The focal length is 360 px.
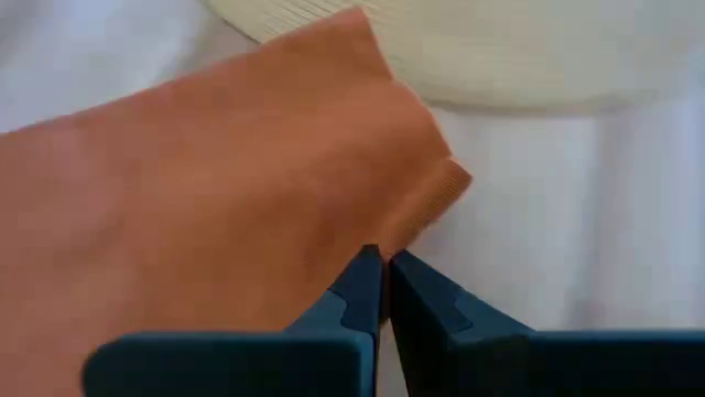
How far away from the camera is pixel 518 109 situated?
0.502ft

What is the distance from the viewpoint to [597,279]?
0.129m

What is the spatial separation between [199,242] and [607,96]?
0.181 metres

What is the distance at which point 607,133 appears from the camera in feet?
0.497

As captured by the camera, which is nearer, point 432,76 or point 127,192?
point 127,192

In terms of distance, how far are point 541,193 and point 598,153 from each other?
0.034 m

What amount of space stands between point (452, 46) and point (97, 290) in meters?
0.173

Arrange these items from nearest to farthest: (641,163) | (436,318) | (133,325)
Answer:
(436,318) → (133,325) → (641,163)

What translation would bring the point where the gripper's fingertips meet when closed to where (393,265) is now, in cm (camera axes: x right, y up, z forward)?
(0.0, 0.3, -2.0)

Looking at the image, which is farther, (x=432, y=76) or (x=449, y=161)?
(x=432, y=76)

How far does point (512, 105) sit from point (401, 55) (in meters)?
0.053

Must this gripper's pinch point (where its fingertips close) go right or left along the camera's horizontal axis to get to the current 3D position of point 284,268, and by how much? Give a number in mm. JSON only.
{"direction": "left", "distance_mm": 35}

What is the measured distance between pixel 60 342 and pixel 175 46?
0.123 meters

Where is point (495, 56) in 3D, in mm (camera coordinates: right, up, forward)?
(64, 66, 162)

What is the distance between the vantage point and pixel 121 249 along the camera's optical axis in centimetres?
12.6

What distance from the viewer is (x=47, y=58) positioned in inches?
5.93

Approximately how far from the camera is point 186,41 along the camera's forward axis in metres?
0.157

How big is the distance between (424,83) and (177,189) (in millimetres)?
110

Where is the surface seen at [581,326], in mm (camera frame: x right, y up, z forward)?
(79, -44, 123)

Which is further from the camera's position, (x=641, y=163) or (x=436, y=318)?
(x=641, y=163)

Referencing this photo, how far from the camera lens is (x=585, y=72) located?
0.531 ft

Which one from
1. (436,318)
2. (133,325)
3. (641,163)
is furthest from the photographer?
(641,163)

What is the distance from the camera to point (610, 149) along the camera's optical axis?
149 mm

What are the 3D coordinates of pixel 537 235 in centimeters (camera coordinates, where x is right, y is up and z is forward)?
(6.9, -1.3, 13.4)

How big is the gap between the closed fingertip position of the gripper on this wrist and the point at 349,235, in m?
0.024

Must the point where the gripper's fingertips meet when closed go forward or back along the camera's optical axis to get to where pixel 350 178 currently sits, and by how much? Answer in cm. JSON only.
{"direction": "forward", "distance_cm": 2.1}

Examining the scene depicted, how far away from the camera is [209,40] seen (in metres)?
0.158
